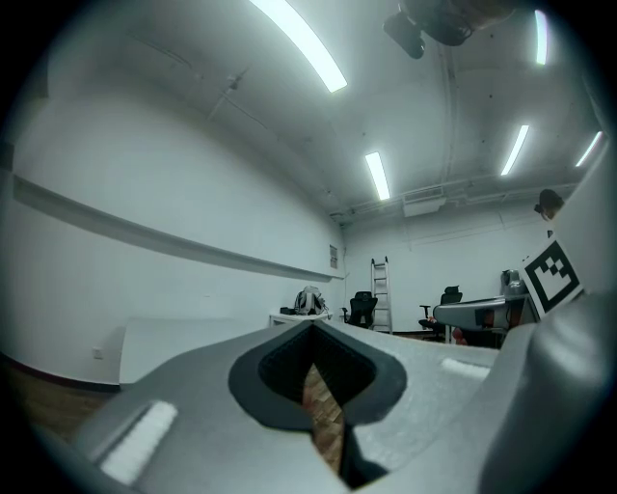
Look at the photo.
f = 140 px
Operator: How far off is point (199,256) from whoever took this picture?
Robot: Its depth is about 49.0 in.
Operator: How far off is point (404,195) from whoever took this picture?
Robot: Its depth is about 98.6 in.
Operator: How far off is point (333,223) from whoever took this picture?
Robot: Its depth is about 147.1 in.
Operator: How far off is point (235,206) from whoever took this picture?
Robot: Its depth is about 60.8 in.
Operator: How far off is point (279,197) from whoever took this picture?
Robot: Its depth is about 86.2 in.
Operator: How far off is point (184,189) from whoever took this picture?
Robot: Its depth is about 42.6 in.
